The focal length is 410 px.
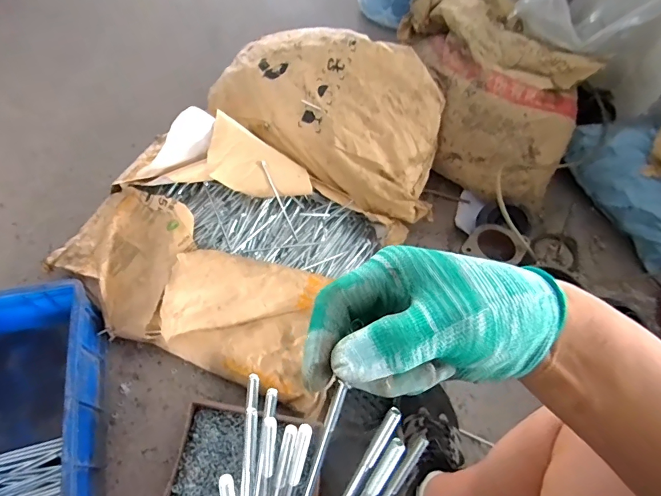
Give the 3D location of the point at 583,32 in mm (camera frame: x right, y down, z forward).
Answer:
(595, -513, 1022)

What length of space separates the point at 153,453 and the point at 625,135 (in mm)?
1226

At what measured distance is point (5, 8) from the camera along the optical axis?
1.162 metres

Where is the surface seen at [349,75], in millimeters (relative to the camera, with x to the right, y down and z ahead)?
(38, -374, 885)

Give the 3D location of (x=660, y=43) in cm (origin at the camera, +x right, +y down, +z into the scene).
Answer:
(72.2, -45.3, 96.4)

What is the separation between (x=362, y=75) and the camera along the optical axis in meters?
0.886

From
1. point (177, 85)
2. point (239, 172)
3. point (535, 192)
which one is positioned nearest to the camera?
point (239, 172)

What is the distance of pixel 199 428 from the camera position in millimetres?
684

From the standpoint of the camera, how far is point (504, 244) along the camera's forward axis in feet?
2.943

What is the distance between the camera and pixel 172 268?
73.9cm

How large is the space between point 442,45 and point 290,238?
56.9 centimetres

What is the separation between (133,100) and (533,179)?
1067mm

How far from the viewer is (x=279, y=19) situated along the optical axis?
4.747 feet

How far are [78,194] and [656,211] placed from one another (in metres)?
1.310

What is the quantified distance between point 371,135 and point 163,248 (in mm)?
496

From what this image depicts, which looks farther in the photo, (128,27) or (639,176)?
(128,27)

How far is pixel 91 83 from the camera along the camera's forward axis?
112.6cm

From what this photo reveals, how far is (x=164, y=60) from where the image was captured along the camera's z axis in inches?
46.30

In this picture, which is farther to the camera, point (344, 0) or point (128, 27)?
point (344, 0)

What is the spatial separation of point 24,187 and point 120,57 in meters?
0.512

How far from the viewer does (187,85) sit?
1.123 metres

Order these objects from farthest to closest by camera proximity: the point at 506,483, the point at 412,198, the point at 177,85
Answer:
the point at 177,85 → the point at 412,198 → the point at 506,483

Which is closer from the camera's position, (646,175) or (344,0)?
(646,175)
